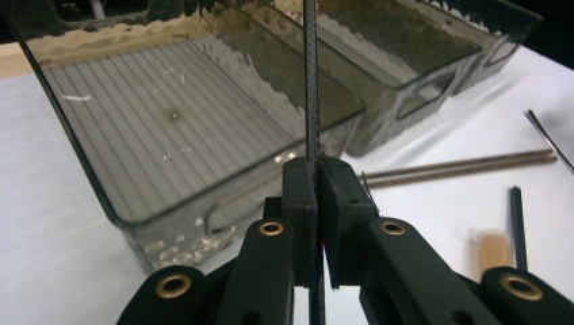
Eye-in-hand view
Please tell me whether pixel 366,282 or pixel 351,22 is farther from the camera. pixel 351,22
Please tell me whether pixel 408,33 or pixel 94,221 is farther from the camera. pixel 408,33
Please tell me whether pixel 278,64 or pixel 202,35 is farther from the camera. pixel 202,35
How far is pixel 87,211 from me, looking through this camera? 192 millimeters
Estimate the true distance between pixel 202,35 and pixel 87,211. 214 millimeters
